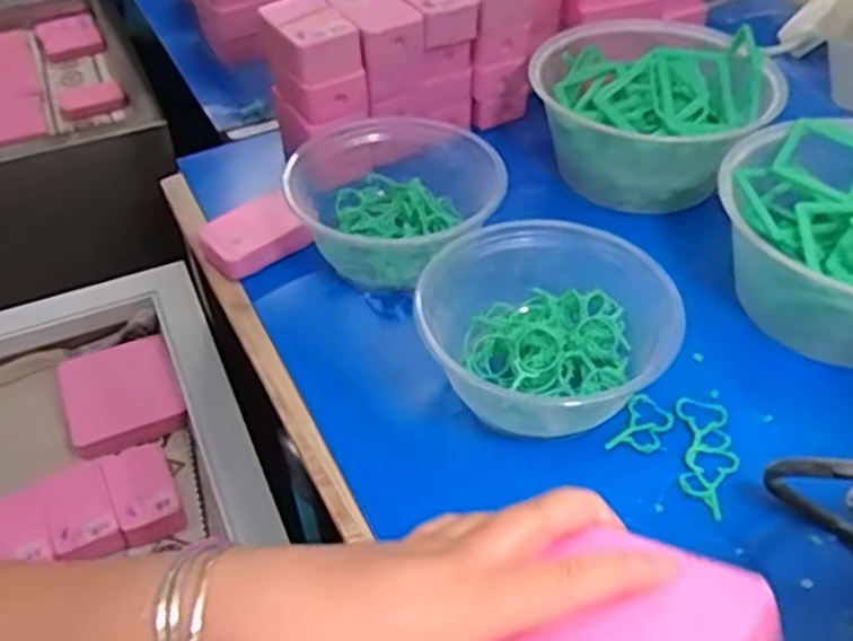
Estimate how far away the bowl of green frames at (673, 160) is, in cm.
57.5
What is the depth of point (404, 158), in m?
0.501
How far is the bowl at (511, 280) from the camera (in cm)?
44.8
